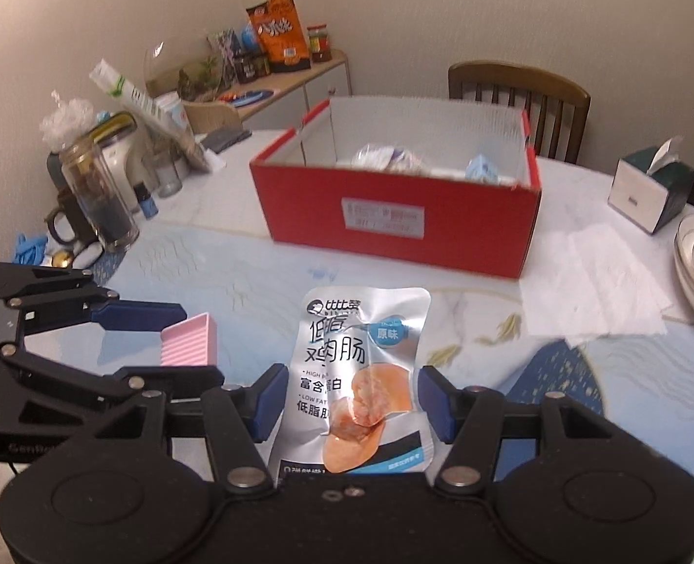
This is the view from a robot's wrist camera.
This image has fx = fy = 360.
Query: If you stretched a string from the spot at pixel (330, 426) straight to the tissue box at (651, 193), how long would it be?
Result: 467 millimetres
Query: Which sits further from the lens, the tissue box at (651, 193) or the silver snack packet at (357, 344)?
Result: the tissue box
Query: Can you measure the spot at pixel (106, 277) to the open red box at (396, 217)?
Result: 408 millimetres
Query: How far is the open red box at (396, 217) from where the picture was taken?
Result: 334 millimetres
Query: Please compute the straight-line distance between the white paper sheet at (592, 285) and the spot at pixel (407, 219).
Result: 207 millimetres
